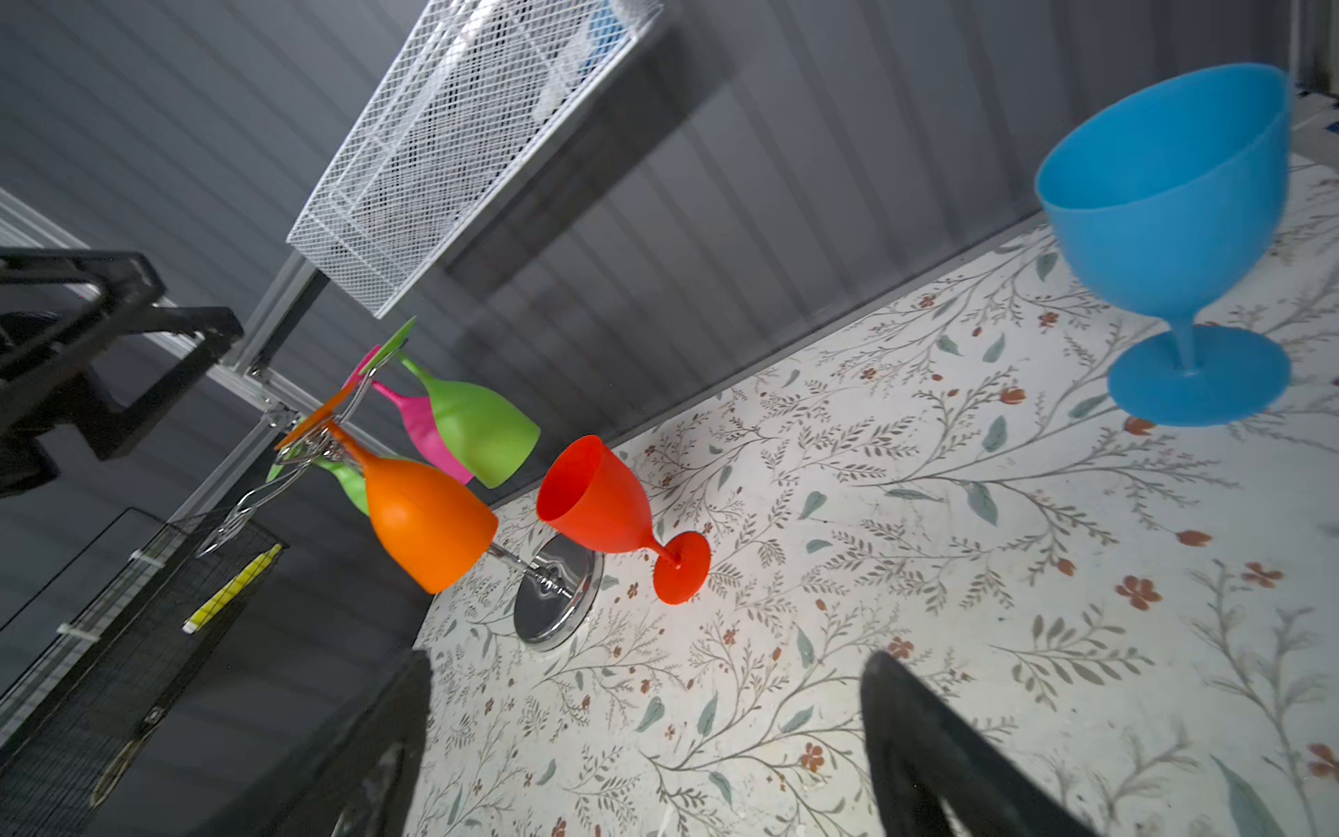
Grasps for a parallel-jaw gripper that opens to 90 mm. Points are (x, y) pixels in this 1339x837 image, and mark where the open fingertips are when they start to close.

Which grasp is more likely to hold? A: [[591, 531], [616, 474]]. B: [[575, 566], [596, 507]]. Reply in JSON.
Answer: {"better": "B", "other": "too_narrow"}

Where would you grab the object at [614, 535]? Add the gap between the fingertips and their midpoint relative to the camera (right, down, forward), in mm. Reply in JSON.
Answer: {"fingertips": [[570, 549], [632, 459]], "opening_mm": 90, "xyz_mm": [-38, 79, 414]}

